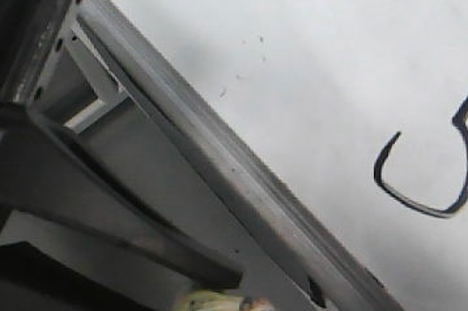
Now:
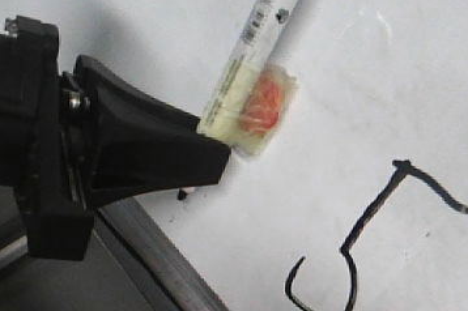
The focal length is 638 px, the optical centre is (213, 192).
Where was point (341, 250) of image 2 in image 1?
[454, 120]
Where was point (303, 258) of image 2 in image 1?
[399, 133]
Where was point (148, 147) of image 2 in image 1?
moved
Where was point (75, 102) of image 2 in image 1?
moved
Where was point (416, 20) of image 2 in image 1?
out of view
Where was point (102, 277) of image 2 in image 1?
[157, 156]
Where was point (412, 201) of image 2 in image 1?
out of view
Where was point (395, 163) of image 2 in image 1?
out of view
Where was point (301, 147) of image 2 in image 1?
out of view
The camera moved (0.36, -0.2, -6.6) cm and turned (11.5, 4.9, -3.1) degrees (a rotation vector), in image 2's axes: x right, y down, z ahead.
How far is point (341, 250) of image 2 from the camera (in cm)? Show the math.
Match in image 1: (454, 120)
Lens distortion: small
With the camera's turn undone = (454, 120) rotated by (-11.5, -4.9, 3.1) degrees = (393, 260)
Disparity in x = 393 - 341 = 52 px
Pixels from centre = 393 - 213 = 180 px
Depth = (focal length × move right - pixels from centre × move ahead) / disparity = (638 × 0.36 - 180 × (-6.6)) / 52 = (229.68 - (-1188)) / 52 = 1417.68 / 52 = 27.3 cm
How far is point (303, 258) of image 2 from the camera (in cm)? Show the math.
Match in image 1: (399, 133)
Lens distortion: small
With the camera's turn undone = (399, 133) rotated by (-11.5, -4.9, 3.1) degrees = (341, 270)
Disparity in x = 341 - 303 = 38 px
Pixels from centre = 341 - 213 = 128 px
Depth = (focal length × move right - pixels from centre × move ahead) / disparity = (638 × 0.36 - 128 × (-6.6)) / 38 = (229.68 - (-844.8)) / 38 = 1074.48 / 38 = 28.3 cm
